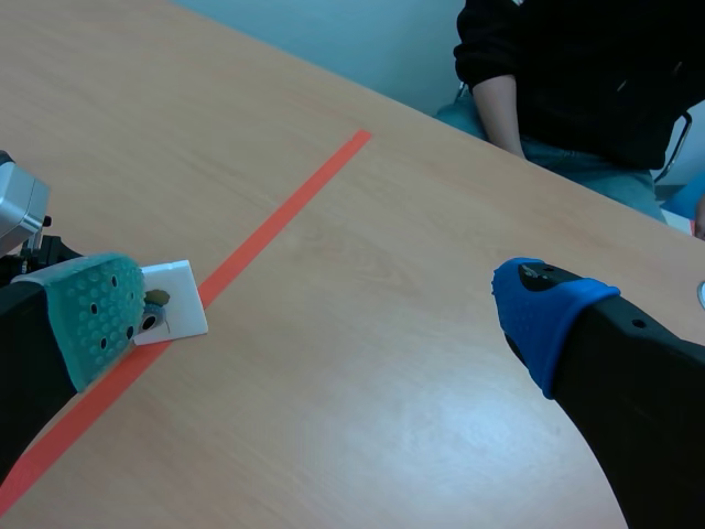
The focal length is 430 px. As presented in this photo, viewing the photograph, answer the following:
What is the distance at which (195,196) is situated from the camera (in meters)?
0.450

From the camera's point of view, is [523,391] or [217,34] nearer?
[523,391]

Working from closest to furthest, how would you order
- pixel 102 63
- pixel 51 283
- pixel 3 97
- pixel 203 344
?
pixel 51 283 < pixel 203 344 < pixel 3 97 < pixel 102 63

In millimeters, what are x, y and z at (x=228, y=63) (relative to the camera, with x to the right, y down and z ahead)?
(-187, -285, 612)

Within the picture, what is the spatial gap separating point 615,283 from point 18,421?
0.525m

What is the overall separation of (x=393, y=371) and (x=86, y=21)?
66.8 centimetres

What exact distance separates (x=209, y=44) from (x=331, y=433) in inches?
22.96

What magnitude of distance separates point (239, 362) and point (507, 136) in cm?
68.2

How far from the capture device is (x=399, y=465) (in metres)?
0.322

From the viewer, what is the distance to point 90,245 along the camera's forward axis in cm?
39.5

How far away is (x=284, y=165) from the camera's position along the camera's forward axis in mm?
501

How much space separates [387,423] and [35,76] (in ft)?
1.929

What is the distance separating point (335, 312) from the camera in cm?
39.3

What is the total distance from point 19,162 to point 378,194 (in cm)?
38.0

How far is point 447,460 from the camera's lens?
330 mm

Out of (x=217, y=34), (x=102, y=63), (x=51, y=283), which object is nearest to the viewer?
(x=51, y=283)

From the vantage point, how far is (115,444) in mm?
299

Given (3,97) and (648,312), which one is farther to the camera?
(3,97)

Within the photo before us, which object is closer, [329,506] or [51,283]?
[51,283]

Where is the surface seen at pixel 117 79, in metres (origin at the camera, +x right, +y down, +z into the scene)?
(-0.313, -0.236, 0.551)

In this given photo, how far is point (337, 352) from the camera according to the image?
37.0 cm

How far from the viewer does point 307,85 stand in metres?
0.609

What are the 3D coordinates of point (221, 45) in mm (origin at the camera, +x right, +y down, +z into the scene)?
(-205, -323, 637)
